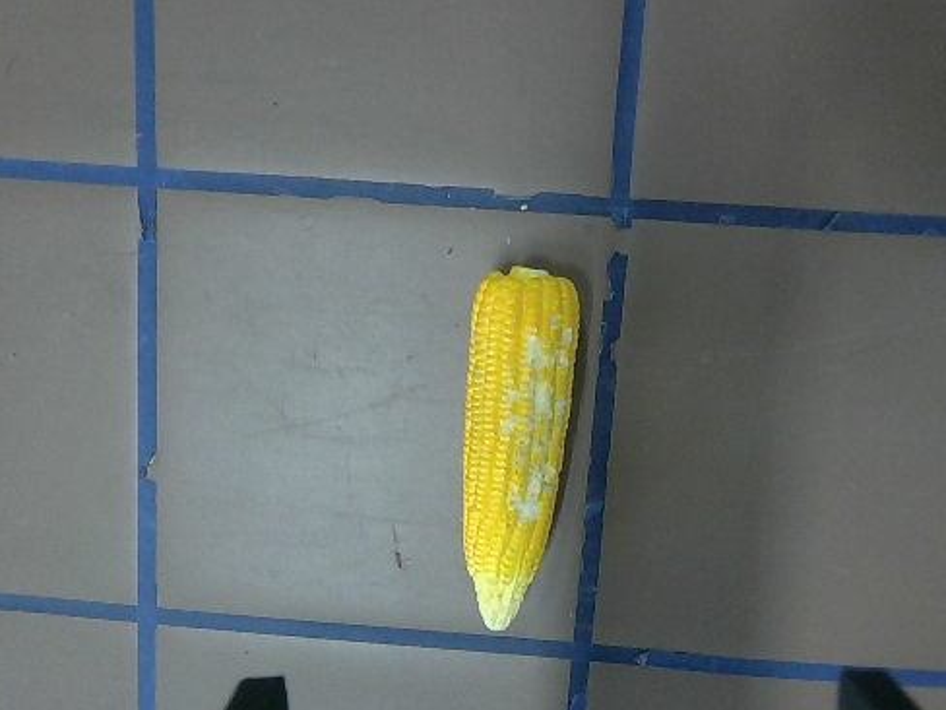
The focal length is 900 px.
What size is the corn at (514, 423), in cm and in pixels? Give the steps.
True span ≈ 18.6 cm
Opposite edges: (493, 629), (530, 268)
Span in pixels = √((530 − 493)² + (629 − 268)²) = 363 px
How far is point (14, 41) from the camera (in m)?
0.449
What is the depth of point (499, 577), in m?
0.445
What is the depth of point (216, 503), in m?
0.490
